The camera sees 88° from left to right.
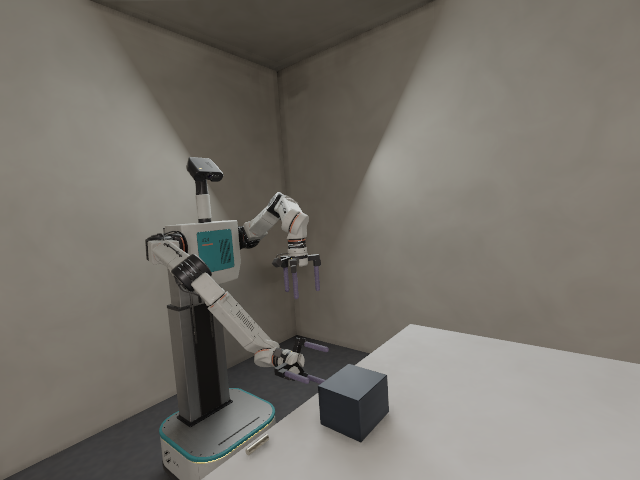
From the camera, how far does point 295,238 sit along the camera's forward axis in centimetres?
114.0

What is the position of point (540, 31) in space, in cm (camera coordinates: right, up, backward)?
(129.7, 122.7, -195.6)

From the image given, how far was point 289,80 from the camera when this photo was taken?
320.3cm

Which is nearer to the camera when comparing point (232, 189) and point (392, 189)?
point (392, 189)

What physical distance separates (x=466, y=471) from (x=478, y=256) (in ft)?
5.989

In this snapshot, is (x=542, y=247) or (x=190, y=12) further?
(x=190, y=12)

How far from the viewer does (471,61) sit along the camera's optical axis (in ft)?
7.224

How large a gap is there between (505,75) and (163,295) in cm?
274.5

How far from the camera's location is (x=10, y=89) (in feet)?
5.852

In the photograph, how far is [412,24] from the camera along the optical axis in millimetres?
2414

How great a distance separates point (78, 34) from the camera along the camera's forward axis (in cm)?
201.8

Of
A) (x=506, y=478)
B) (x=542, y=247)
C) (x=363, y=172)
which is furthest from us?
(x=363, y=172)

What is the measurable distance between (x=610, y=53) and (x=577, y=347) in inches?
65.73

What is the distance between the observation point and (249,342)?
1141 mm

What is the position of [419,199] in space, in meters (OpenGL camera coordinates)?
(0.758, 0.308, -2.532)

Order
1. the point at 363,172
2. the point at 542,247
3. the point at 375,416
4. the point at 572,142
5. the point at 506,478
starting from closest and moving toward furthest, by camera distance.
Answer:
the point at 506,478
the point at 375,416
the point at 572,142
the point at 542,247
the point at 363,172

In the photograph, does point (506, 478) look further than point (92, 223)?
No

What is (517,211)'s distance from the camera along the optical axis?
84.09 inches

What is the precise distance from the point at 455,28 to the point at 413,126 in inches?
26.05

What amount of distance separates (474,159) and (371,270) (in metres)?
1.183

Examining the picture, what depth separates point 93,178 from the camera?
6.840ft

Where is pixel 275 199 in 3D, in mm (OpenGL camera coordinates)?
(-197, 180, -1474)

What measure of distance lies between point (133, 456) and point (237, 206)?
1.880m
